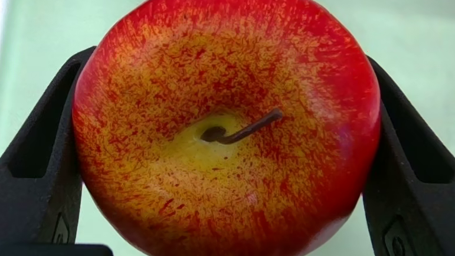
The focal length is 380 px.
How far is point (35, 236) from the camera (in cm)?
6.3
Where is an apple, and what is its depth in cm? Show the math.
Position in the image: (226, 94)
Endpoints: (102, 212), (354, 40)
Size in pixels = √((354 - 102)² + (212 - 40)²) = 305 px
Physical size ≈ 6.7 cm
Distance = focal length · physical size / size in pixels = 380 · 6.7 / 305 = 8.3 cm
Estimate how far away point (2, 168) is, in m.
0.076
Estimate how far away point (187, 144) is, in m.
0.082
